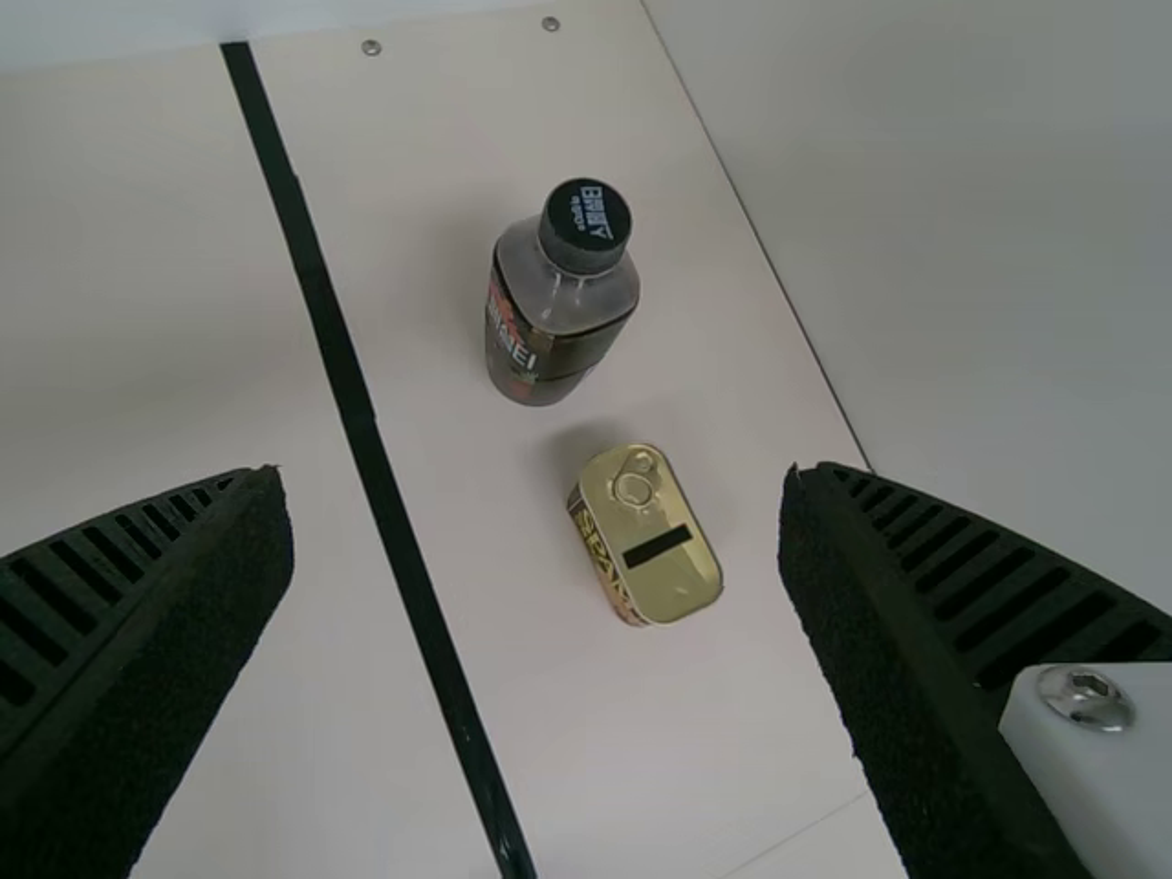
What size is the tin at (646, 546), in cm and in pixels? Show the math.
True size ≈ 9.9 cm
Opposite edges: (601, 455), (682, 617)
Apparent size = √((682 − 601)² + (617 − 455)²) = 181 px
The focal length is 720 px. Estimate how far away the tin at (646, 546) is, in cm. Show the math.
Distance = focal length × true size / apparent size = 720 × 9.9 / 181 = 39.4 cm
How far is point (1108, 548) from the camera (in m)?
0.363
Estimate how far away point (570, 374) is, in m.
0.401
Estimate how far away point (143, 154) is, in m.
0.452
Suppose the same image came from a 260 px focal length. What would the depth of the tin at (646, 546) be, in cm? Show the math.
Distance = focal length × true size / apparent size = 260 × 9.9 / 181 = 14.2 cm
